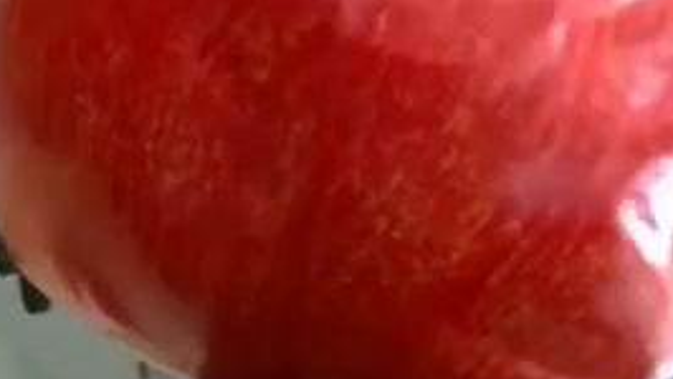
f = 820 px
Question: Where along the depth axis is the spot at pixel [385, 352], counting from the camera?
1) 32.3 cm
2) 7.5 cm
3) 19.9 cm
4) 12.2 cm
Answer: 2

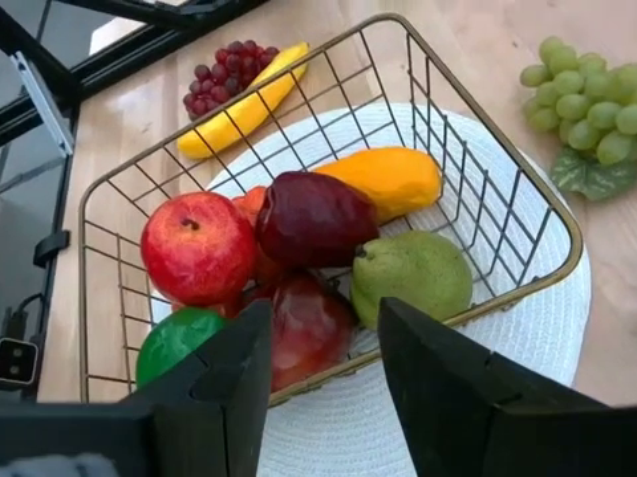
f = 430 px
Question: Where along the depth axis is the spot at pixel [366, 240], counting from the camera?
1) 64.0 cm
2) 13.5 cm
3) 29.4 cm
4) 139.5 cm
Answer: 3

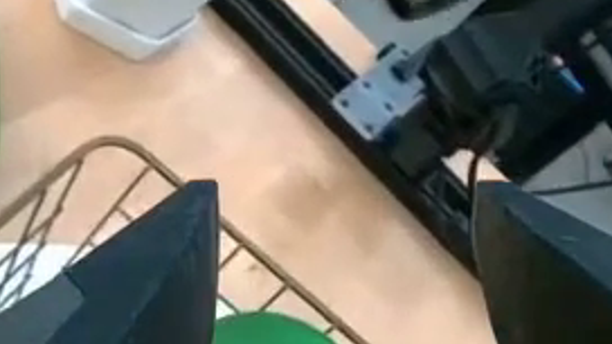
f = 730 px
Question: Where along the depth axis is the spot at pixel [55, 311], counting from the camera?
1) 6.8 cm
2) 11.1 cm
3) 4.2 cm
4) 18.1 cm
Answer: 1

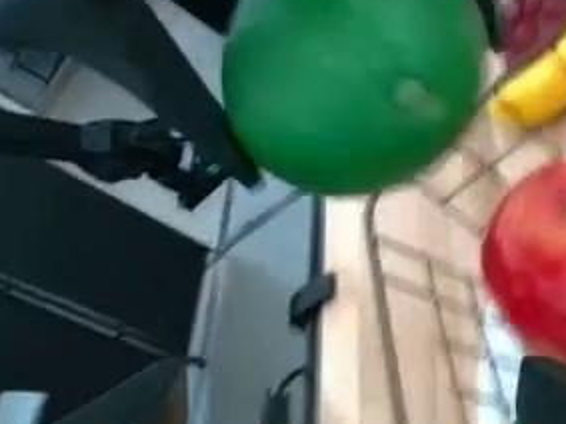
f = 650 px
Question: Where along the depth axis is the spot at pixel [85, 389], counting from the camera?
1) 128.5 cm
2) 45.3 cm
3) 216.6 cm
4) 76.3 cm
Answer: 3

